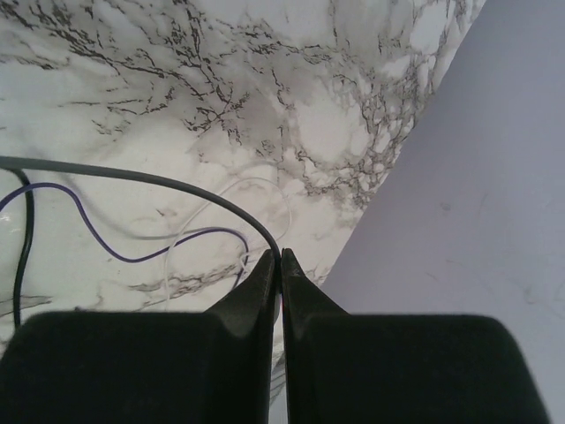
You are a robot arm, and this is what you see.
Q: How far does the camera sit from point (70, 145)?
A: 134 millimetres
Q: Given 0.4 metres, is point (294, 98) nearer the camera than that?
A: Yes
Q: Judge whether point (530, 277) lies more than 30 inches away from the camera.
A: No
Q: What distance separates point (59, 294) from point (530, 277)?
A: 426 millimetres
